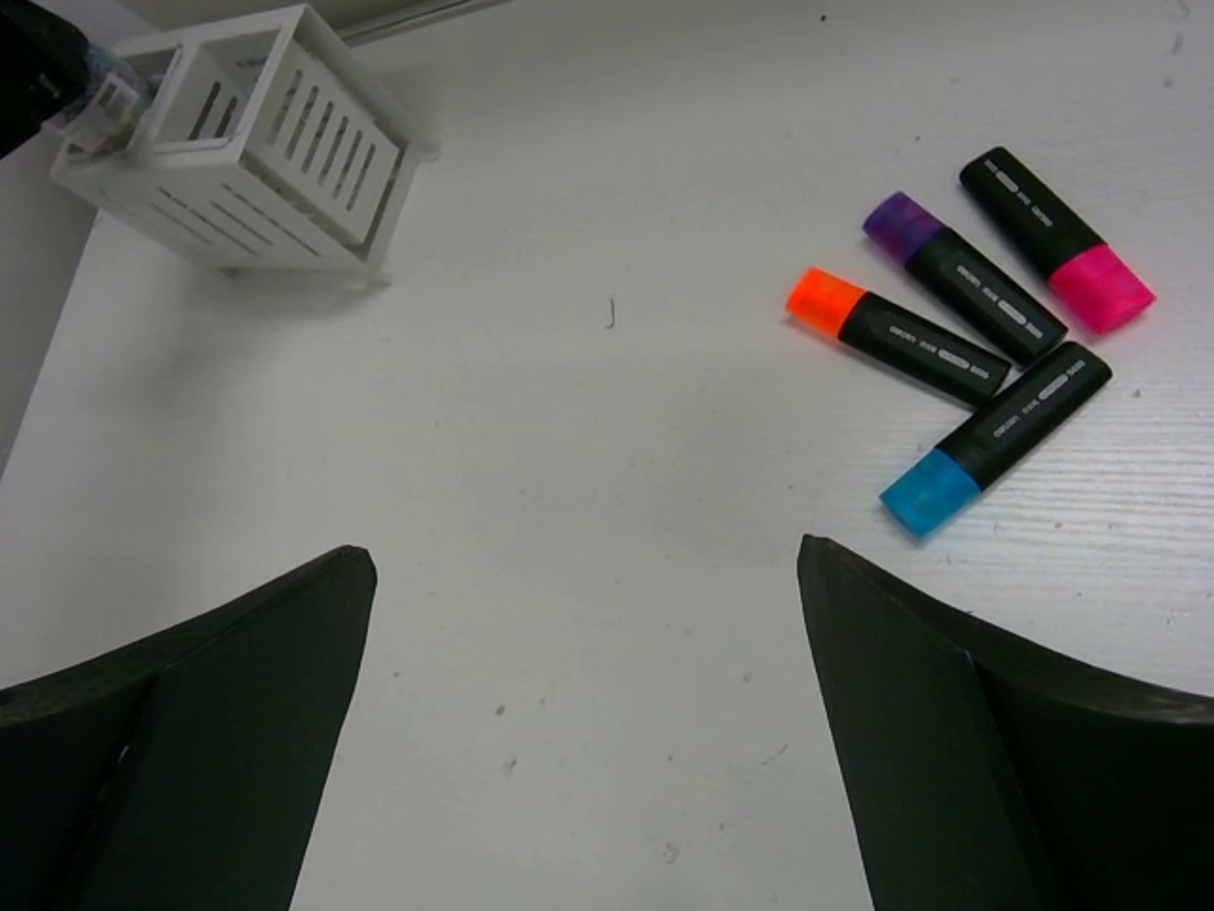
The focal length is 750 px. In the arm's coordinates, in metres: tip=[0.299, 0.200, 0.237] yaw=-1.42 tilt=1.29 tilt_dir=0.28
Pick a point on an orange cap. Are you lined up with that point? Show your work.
Orange cap: pixel (824, 298)
Where the gripper would land, going straight down: (800, 672)
Offset right in the image ≈ 0.033 m
Offset up in the image ≈ 0.170 m
Image right, in the arm's axes = (cos(yaw), sin(yaw)) = (cos(-1.42), sin(-1.42)) = (0.150, -0.989)
Image up, in the arm's axes = (-sin(yaw), cos(yaw)) = (0.989, 0.150)
Move = offset right · image right + offset up · image up = 0.033 · (0.150, -0.989) + 0.170 · (0.989, 0.150) = (0.173, -0.007) m
Goal = tip + move = (0.299, 0.200) + (0.173, -0.007) = (0.472, 0.193) m
Length of the move = √(0.173² + (-0.007)²) = 0.173 m
Lined up (within 0.02 m)? 0.173 ≥ 0.02, so no
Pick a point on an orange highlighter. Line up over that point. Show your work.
Orange highlighter: pixel (869, 323)
Where the gripper would land, going straight down: (800, 672)
Offset right in the image ≈ 0.052 m
Offset up in the image ≈ 0.153 m
Image right, in the arm's axes = (cos(yaw), sin(yaw)) = (cos(-1.42), sin(-1.42)) = (0.150, -0.989)
Image up, in the arm's axes = (-sin(yaw), cos(yaw)) = (0.989, 0.150)
Move = offset right · image right + offset up · image up = 0.052 · (0.150, -0.989) + 0.153 · (0.989, 0.150) = (0.159, -0.028) m
Goal = tip + move = (0.299, 0.200) + (0.159, -0.028) = (0.458, 0.172) m
Length of the move = √(0.159² + (-0.028)²) = 0.161 m
Lined up before the move (within 0.02 m)? 0.161 ≥ 0.02, so no
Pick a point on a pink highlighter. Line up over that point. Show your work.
Pink highlighter: pixel (1068, 255)
Where the gripper would land, going straight down: (800, 672)
Offset right in the image ≈ 0.137 m
Offset up in the image ≈ 0.165 m
Image right, in the arm's axes = (cos(yaw), sin(yaw)) = (cos(-1.42), sin(-1.42)) = (0.150, -0.989)
Image up, in the arm's axes = (-sin(yaw), cos(yaw)) = (0.989, 0.150)
Move = offset right · image right + offset up · image up = 0.137 · (0.150, -0.989) + 0.165 · (0.989, 0.150) = (0.184, -0.111) m
Goal = tip + move = (0.299, 0.200) + (0.184, -0.111) = (0.483, 0.089) m
Length of the move = √(0.184² + (-0.111)²) = 0.215 m
Lined up before the move (within 0.02 m)? 0.215 ≥ 0.02, so no
